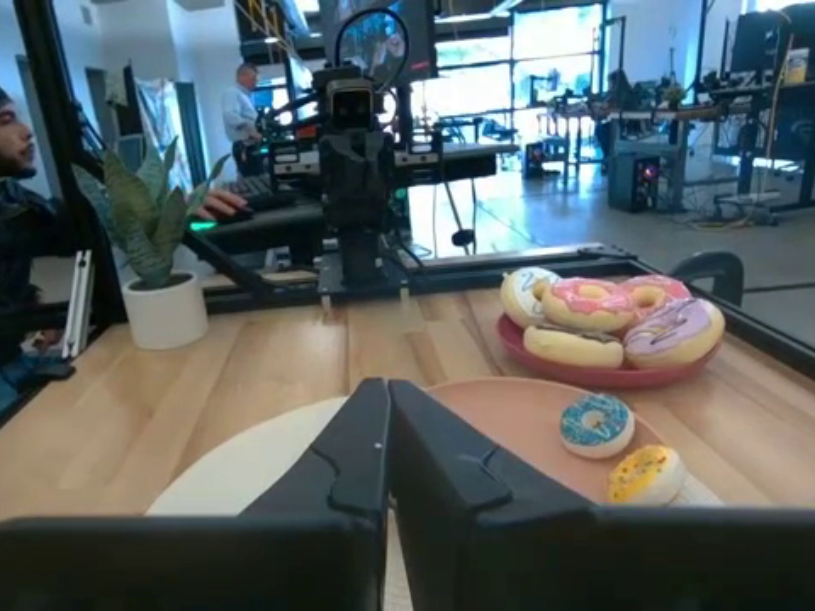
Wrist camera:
Euclidean distance to the yellow donut at (x=646, y=477) from fingertips (cm)	25.9
wrist cam up-down from the gripper axis to the blue donut at (x=598, y=416) (cm; use signs: + is up)	-14.5
the salmon-pink plate at (x=593, y=379) left or right of hand	right
forward distance from the jaw tips along the gripper's axis to the blue donut at (x=598, y=416) (cm)	23.3
the salmon-pink plate at (x=593, y=379) distance along gripper axis (cm)	31.7
